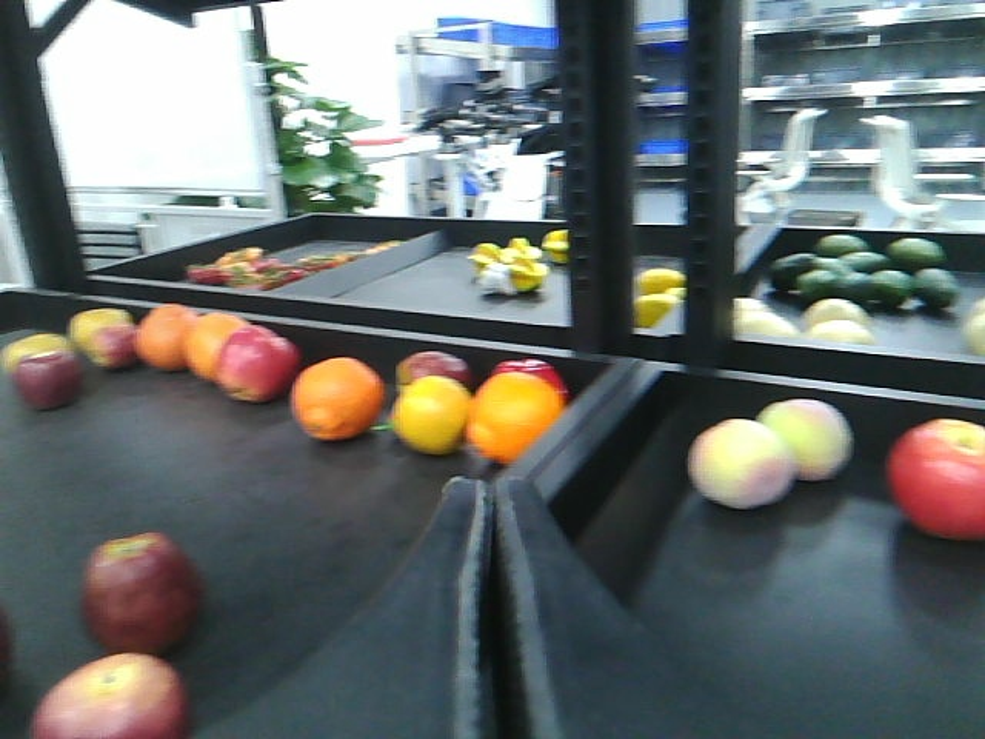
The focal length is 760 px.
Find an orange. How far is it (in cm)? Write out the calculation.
Location: (336, 393)
Edges: (291, 398), (383, 398)
Apparent span = 383 - 291 = 92 px
Physical span ≈ 9.9 cm
Distance from the camera = focal length · physical span / apparent span = 760 · 9.9 / 92 = 81.8 cm
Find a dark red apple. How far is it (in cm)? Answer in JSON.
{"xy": [120, 696], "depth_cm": 40.2}
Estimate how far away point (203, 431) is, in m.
0.892
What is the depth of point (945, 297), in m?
1.132
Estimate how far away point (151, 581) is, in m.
0.508
